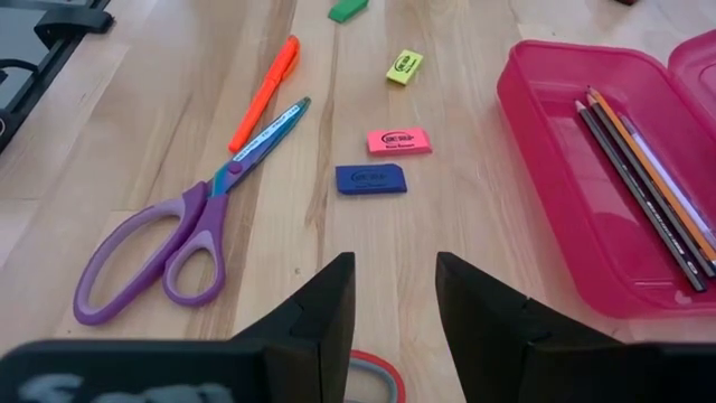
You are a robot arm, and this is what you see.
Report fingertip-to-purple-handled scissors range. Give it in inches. 6.6 inches
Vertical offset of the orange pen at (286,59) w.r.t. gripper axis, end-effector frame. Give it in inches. 2.5 inches up
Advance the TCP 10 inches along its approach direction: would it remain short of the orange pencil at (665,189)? No
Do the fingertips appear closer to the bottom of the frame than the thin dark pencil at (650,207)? Yes
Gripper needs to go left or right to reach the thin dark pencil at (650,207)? Right
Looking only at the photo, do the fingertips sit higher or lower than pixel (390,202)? Lower
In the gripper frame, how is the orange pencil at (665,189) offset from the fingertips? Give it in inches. 8.3 inches right, 1.0 inches down, 6.0 inches forward
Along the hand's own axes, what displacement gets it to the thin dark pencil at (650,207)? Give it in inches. 7.7 inches right, 1.4 inches down, 5.6 inches forward
